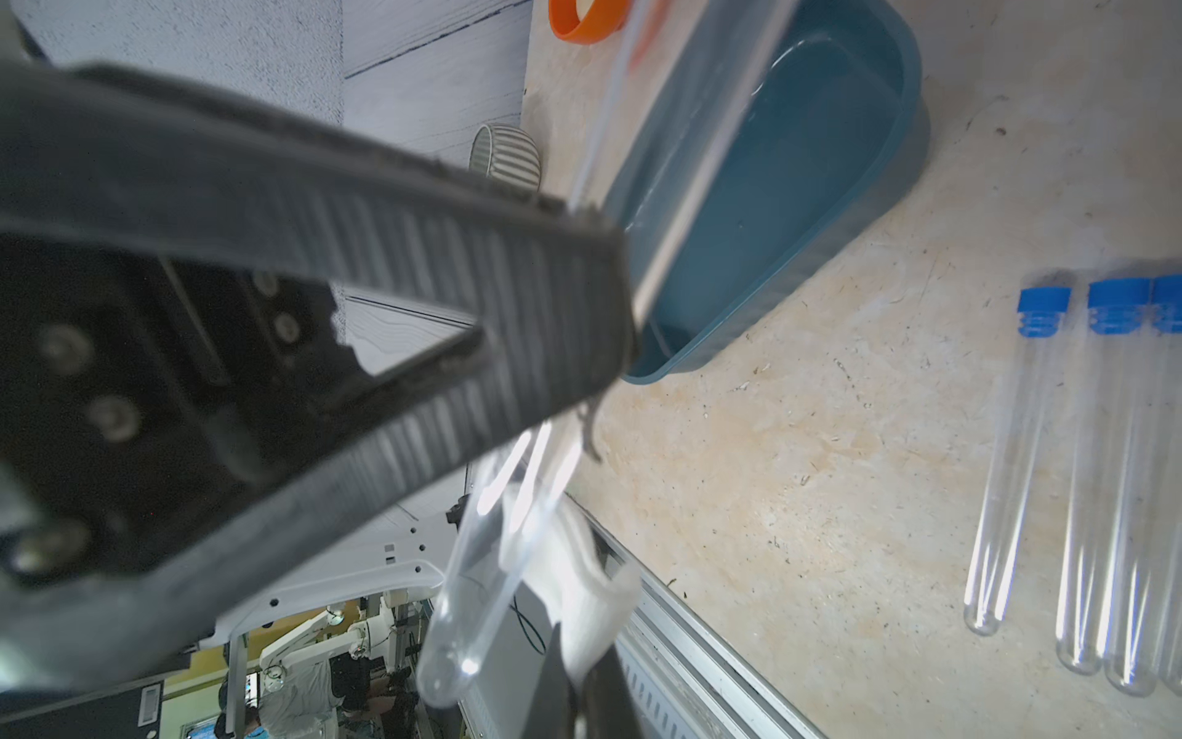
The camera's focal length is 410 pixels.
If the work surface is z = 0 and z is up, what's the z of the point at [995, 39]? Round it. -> 0 inches
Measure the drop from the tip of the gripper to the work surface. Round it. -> 9 inches
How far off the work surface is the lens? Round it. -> 11 inches
